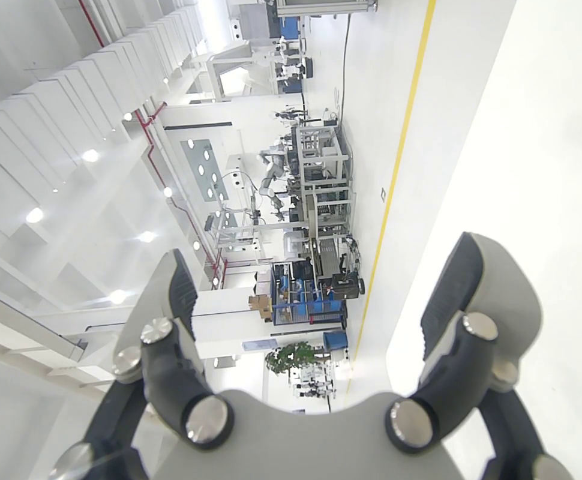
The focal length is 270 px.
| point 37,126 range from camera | 3.35 m |
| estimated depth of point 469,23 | 1.24 m |
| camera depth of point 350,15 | 3.22 m |
